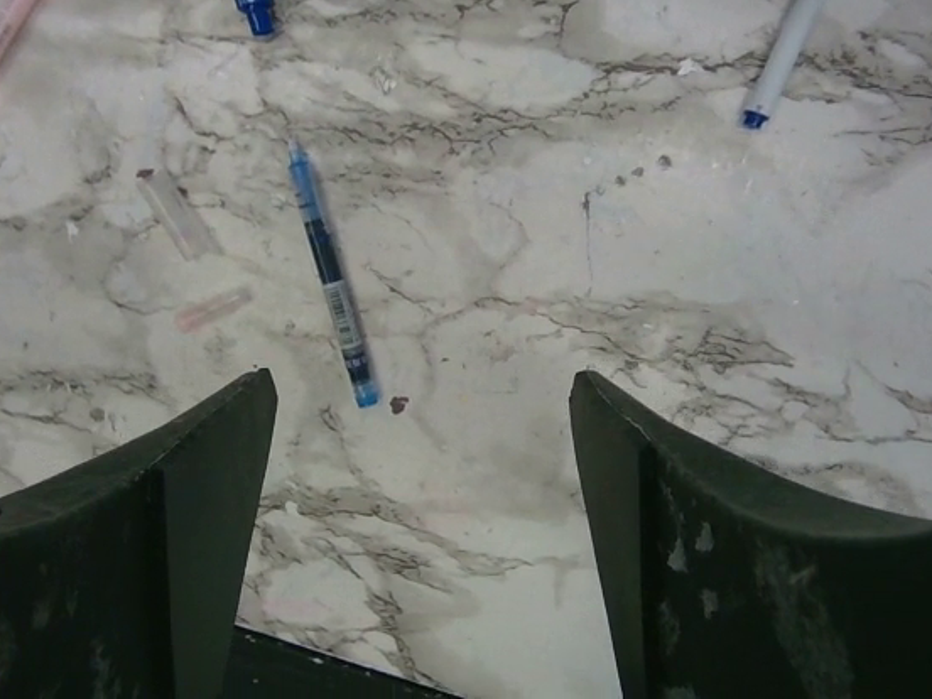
Prompt: What is the lateral distance, with direction, from the gripper tips to the pink-red pen at pixel <14, 10>? Round it.
Response: 0.18 m left.

Prompt: Tool tip moves 0.1 m along its heading. Still short of the pink-red pen at pixel <14, 10> afterwards?
Response: Yes.

Prompt: Is the blue pen at pixel <336, 292> on the left or right of the gripper as seen in the photo?
Response: Left.

Prompt: Along the gripper's forward direction, how far do the fingertips have left to the blue pen at pixel <336, 292>? Round it.
Response: 0.11 m.

